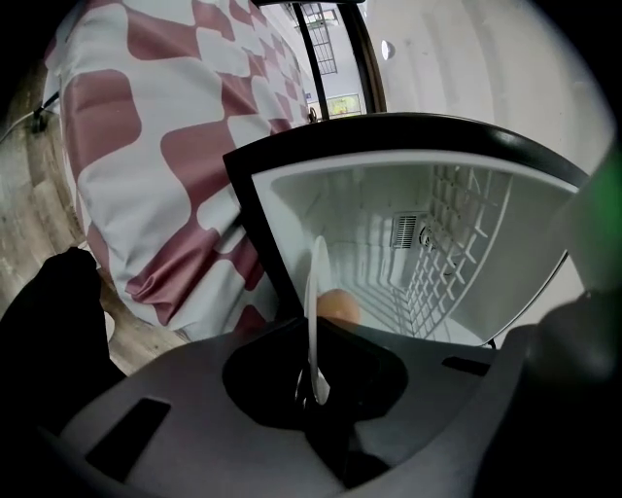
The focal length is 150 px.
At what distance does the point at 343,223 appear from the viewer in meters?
0.324

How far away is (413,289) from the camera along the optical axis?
307 millimetres

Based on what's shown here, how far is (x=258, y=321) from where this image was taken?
167 millimetres

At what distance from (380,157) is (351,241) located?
11.25 inches

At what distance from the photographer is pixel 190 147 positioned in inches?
3.32

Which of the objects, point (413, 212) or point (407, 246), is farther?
point (407, 246)

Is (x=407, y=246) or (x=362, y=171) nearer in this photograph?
(x=362, y=171)

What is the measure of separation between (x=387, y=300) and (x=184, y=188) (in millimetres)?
460

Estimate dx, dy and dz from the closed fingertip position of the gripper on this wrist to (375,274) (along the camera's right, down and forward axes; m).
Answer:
(0.176, 0.024, 0.286)

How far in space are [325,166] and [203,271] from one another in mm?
119

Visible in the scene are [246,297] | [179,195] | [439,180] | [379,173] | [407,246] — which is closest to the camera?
[179,195]

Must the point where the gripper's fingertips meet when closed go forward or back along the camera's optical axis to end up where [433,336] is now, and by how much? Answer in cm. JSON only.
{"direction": "forward", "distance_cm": 8.2}

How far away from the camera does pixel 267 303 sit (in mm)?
189

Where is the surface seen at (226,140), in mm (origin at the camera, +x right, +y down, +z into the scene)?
(-87, -111, 120)

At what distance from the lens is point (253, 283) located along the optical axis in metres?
0.162

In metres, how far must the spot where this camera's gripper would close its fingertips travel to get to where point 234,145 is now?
0.191

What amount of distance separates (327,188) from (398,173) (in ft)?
0.469

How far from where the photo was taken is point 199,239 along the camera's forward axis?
9.5cm

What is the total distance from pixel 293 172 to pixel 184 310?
0.411ft

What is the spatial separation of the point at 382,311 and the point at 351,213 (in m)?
0.267

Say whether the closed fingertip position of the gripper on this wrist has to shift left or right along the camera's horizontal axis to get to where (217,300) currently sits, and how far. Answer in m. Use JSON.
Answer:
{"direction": "left", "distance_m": 0.089}

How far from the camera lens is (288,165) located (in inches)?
3.50

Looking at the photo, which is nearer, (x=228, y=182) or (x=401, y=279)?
(x=228, y=182)

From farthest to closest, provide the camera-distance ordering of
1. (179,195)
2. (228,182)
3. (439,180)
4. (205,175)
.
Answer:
(439,180) > (228,182) > (205,175) > (179,195)

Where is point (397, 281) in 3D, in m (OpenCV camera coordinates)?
(0.255, 0.100, 0.390)

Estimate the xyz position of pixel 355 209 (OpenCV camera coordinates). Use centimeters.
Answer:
(9.3, -8.1, 30.0)

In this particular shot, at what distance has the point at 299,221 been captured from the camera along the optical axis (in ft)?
0.529
